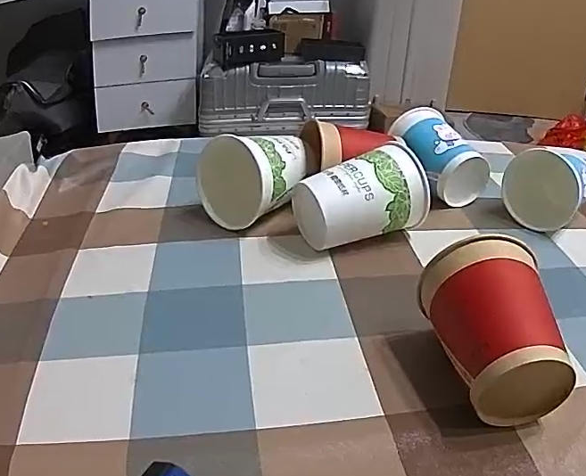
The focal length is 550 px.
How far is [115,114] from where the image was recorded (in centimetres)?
169.3

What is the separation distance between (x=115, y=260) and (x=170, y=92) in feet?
4.593

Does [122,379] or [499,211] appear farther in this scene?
[499,211]

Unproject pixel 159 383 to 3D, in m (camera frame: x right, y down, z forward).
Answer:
(-0.073, 0.074, 0.279)

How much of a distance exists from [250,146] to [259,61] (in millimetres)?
1136

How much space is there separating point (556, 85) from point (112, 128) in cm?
185.8

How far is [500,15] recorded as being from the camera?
2071 millimetres

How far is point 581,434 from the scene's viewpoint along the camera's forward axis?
23.9 cm

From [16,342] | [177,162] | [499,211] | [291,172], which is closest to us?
[16,342]

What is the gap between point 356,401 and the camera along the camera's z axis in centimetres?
26.8

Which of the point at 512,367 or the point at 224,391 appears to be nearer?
the point at 512,367

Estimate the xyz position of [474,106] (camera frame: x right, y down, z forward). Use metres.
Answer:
(0.766, -0.592, 2.267)

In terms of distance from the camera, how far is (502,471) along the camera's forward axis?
0.732 ft

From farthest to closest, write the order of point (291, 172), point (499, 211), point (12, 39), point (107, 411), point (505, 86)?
point (505, 86)
point (12, 39)
point (499, 211)
point (291, 172)
point (107, 411)

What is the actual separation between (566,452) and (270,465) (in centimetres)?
14.5

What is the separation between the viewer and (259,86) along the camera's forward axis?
1.460m

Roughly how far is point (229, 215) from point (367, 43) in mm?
1394

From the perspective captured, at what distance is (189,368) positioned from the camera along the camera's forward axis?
29.0 cm

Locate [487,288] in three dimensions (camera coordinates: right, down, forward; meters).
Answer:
(0.095, 0.024, 0.258)

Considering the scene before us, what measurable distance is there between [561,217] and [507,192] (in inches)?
2.13

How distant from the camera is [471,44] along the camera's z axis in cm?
212.9

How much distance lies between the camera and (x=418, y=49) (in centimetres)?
166.1
